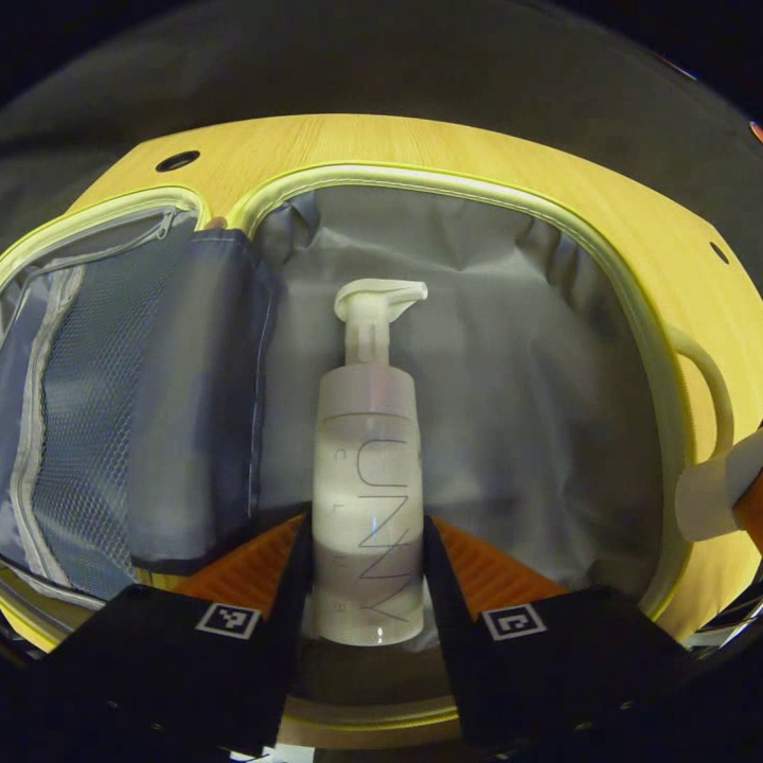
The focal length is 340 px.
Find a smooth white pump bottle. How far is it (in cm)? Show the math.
Position in the image: (366, 448)
Edges: (315, 461), (421, 462)
Span in pixels = √((421 − 315)² + (462 − 461)²) = 106 px
True span ≈ 4.1 cm
Distance = focal length × true span ÷ span in pixels = 340 × 4.1 ÷ 106 = 13.2 cm
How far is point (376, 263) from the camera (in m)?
0.199
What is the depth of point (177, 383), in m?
0.105
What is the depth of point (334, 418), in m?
0.132
